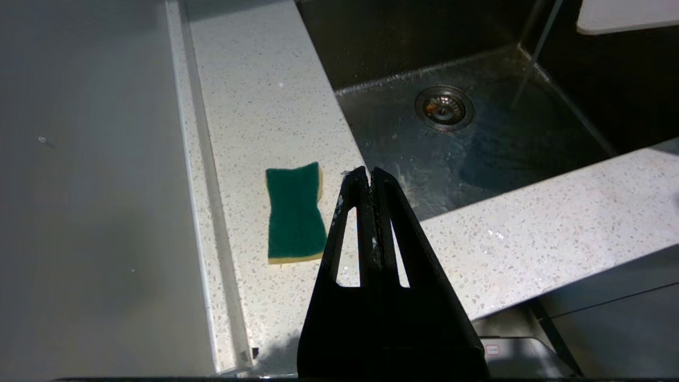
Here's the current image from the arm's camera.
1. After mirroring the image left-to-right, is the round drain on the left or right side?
left
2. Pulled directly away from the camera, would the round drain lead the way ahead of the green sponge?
yes
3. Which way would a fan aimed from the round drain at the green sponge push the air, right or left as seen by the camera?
left
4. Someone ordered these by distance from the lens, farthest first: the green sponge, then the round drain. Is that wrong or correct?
wrong
